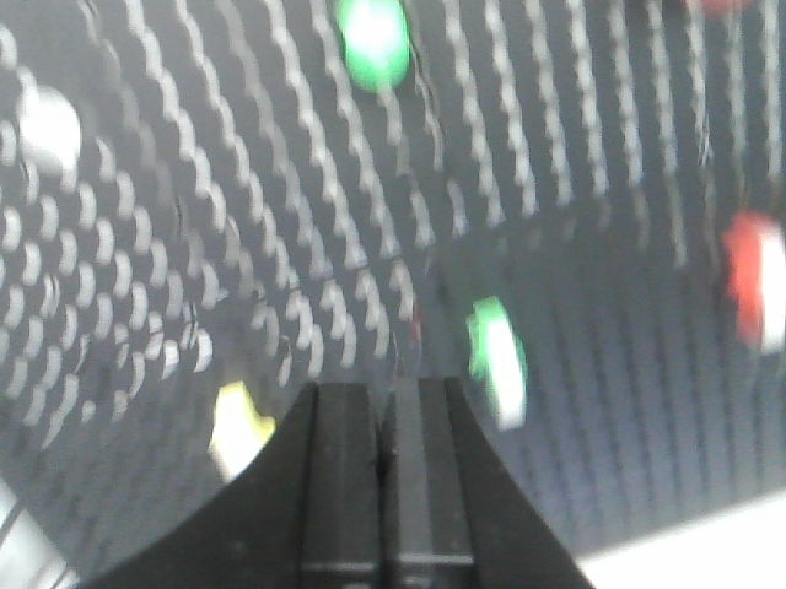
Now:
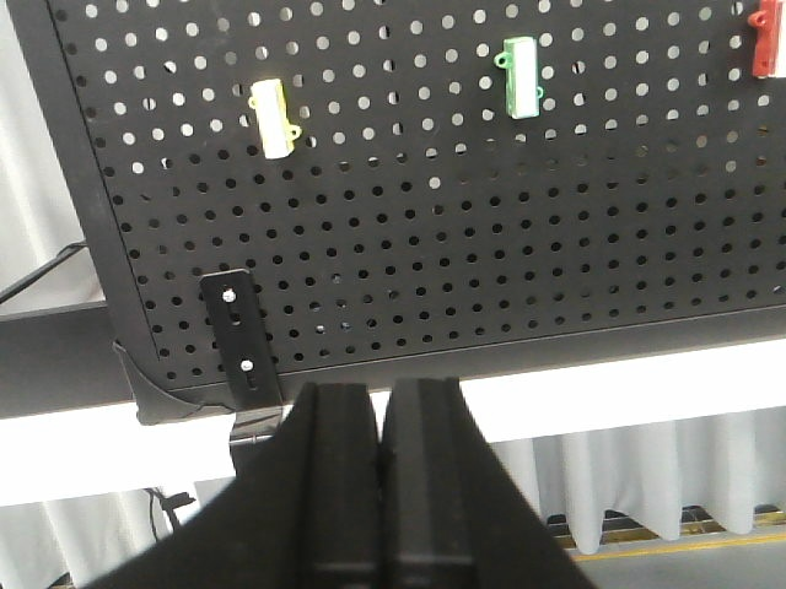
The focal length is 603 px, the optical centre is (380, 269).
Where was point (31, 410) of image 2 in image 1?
out of view
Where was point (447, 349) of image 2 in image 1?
hidden
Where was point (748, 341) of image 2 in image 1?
[762, 487]
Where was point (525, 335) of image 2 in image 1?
hidden
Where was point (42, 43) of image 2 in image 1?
out of view
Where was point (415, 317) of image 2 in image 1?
hidden
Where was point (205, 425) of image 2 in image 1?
out of view
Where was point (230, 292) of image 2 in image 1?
hidden
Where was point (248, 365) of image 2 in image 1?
out of view
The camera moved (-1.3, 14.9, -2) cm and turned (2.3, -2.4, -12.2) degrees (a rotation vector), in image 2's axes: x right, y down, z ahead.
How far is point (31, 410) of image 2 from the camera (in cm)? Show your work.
Match in image 1: out of view, so can't triangulate
Depth ≈ 42.2 cm
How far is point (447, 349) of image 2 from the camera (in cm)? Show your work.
Match in image 1: hidden, so can't triangulate
Depth ≈ 37.1 cm
